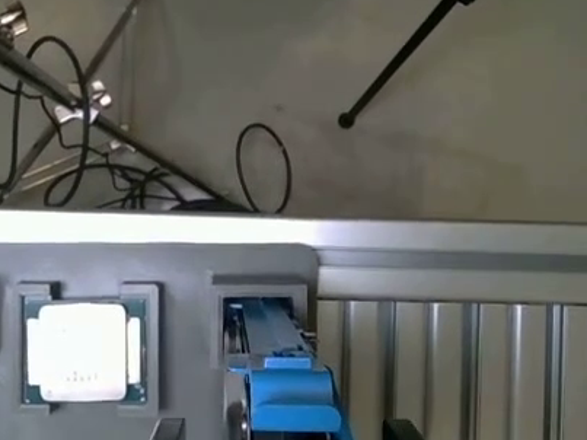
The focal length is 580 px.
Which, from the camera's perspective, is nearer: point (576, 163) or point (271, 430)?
point (271, 430)

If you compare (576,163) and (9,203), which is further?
(576,163)

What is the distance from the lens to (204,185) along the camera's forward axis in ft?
3.208

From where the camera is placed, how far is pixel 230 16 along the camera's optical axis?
1.108 meters

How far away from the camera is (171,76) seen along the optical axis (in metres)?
1.087

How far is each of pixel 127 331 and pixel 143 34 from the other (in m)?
0.961

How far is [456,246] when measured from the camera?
0.279 metres

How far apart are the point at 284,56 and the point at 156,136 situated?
29.4 cm

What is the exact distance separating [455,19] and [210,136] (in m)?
0.538

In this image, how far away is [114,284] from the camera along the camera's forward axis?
0.831 feet

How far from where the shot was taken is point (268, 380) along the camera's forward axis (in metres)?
0.112

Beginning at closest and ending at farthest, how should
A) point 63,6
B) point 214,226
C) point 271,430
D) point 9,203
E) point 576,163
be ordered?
1. point 271,430
2. point 214,226
3. point 9,203
4. point 63,6
5. point 576,163

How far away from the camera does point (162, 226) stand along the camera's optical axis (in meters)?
0.263

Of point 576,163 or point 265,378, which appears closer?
point 265,378

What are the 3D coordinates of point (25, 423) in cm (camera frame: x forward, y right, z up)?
(25.0, -12.2, -9.3)

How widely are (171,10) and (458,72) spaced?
575 millimetres

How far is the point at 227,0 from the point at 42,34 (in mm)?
365

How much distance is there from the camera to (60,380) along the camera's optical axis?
23.9 cm

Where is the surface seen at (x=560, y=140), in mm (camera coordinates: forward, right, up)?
(1170, 520, 156)

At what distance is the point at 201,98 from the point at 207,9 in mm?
177

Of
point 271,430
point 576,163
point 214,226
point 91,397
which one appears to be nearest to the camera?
point 271,430

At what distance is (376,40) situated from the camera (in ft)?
3.742

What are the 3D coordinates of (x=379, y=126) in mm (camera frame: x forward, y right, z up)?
(1131, 164, 183)
